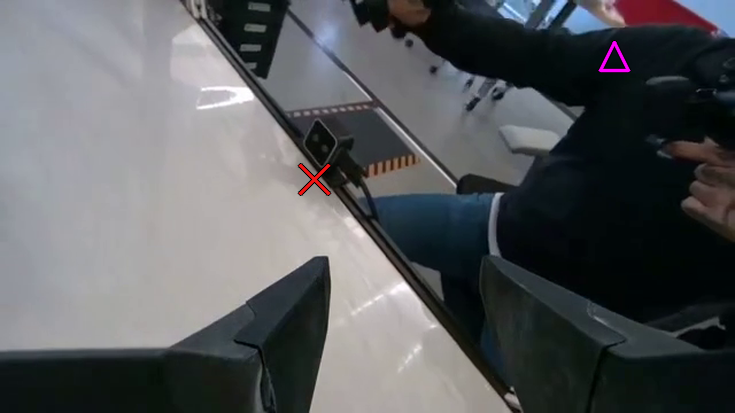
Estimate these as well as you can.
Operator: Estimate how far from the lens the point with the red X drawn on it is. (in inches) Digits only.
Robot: 17.1
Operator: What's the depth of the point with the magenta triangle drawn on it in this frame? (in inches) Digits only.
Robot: 18.6
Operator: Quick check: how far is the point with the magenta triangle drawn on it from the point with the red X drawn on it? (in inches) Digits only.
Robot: 16.3
